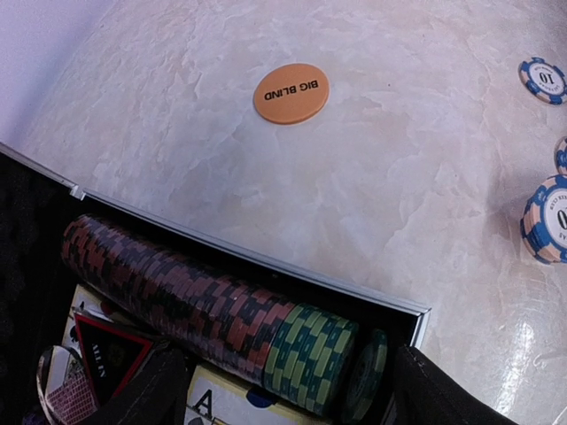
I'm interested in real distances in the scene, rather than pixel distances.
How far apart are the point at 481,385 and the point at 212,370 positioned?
0.126m

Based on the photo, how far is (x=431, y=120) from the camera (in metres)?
0.160

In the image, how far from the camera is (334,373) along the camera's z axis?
0.309 feet

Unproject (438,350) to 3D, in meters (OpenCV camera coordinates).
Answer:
(0.072, 0.064, 0.124)

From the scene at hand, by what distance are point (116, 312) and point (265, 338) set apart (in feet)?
0.307

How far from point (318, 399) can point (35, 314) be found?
18.2cm

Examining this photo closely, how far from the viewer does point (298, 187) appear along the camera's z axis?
169 millimetres

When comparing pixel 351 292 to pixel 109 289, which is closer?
pixel 351 292

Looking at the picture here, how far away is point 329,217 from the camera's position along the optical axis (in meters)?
0.159

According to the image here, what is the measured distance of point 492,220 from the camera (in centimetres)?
13.4

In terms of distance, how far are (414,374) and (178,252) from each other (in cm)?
11.3

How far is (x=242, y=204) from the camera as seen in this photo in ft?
0.574

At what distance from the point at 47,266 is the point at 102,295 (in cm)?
4.8

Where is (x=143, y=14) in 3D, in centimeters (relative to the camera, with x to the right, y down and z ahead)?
(-16.9, -23.9, 29.8)

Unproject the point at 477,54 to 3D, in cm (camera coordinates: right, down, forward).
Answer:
(12.9, -10.7, 16.4)

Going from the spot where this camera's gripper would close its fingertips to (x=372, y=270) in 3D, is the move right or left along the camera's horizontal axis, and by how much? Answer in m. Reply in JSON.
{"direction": "right", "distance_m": 0.041}

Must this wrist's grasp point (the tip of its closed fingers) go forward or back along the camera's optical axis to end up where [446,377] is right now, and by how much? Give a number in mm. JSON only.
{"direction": "back", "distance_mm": 26}

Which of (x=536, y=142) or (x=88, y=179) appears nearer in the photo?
(x=536, y=142)

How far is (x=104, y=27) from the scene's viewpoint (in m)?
0.325

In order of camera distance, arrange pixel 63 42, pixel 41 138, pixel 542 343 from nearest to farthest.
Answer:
1. pixel 542 343
2. pixel 41 138
3. pixel 63 42

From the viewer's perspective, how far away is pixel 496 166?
14.1cm

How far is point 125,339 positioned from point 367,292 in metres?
0.113

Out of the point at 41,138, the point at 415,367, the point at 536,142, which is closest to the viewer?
the point at 415,367

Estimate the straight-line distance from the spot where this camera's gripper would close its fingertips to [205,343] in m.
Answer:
0.036

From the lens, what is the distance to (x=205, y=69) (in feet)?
0.731

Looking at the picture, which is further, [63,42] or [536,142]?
[63,42]

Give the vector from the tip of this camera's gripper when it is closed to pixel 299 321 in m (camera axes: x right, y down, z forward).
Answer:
(0.004, -0.012, 0.013)
